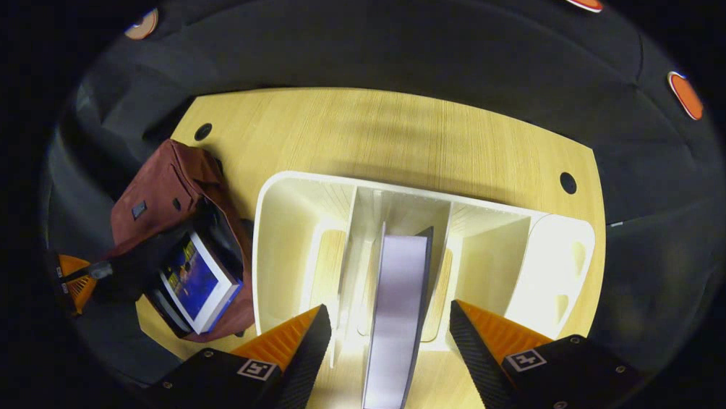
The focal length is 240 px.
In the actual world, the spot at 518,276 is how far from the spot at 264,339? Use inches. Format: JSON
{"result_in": 8.5}
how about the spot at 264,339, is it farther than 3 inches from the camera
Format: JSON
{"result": true}
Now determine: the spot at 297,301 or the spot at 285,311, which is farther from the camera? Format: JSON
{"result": "spot at 297,301"}
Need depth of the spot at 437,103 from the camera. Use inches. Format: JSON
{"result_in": 17.0}
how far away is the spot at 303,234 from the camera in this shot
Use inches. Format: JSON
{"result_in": 12.8}
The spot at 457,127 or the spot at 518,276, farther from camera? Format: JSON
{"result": "spot at 457,127"}
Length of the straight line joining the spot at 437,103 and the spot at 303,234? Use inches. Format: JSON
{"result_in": 15.5}
